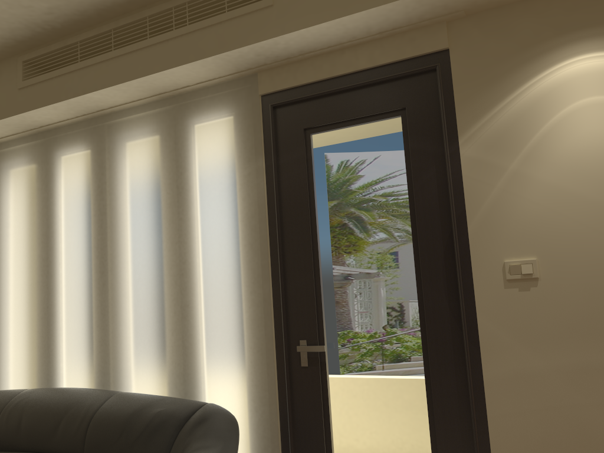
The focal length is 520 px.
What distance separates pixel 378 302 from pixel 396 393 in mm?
430

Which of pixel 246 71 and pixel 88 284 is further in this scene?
pixel 88 284

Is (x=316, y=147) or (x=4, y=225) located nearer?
(x=316, y=147)

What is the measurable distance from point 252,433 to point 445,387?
1026 millimetres

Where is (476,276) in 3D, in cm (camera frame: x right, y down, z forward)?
(77, 22, 230)

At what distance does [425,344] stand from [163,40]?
2055mm

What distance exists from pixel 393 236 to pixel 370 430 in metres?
0.94

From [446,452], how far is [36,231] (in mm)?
2886

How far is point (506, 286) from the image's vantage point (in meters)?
2.24

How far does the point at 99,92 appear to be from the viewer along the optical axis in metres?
3.01

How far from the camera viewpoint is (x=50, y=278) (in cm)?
343

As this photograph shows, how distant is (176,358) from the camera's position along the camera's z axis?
2941mm

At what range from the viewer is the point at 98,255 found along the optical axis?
10.7 ft

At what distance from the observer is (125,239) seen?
10.4ft

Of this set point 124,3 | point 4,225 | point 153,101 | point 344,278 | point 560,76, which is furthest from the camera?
point 4,225

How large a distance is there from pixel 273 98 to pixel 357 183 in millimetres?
674

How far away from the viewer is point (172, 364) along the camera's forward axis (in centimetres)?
295

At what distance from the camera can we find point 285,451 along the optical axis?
2.63 m

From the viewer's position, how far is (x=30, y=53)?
3.26 metres

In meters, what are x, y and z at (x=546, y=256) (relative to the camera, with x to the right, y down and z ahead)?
(1.02, 0.12, 2.18)

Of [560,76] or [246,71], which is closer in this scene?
[560,76]

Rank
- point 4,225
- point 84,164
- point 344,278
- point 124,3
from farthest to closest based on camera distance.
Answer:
point 4,225 → point 84,164 → point 124,3 → point 344,278

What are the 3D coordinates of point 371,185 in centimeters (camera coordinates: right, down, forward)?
(35, -20, 260)
